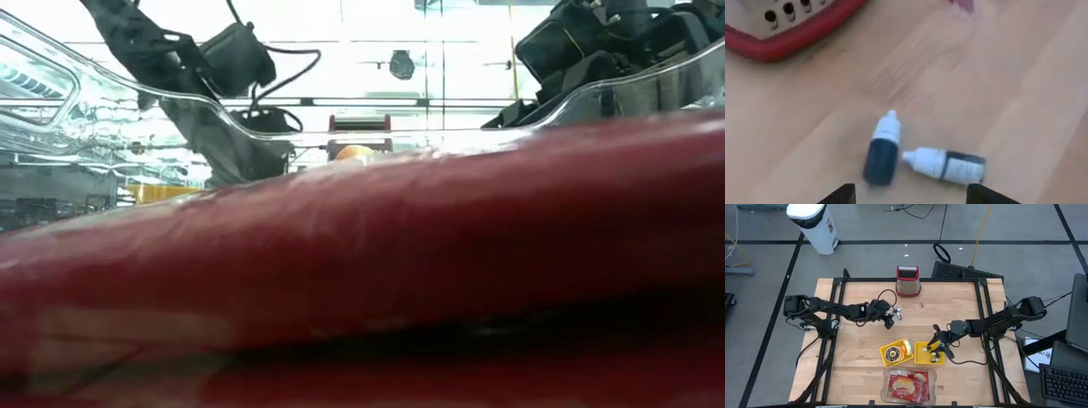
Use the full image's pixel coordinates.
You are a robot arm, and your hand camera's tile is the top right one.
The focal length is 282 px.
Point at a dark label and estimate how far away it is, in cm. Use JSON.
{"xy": [881, 162], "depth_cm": 16.6}
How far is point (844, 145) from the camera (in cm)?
18.6
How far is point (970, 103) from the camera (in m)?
0.200
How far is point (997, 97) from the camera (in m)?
0.202
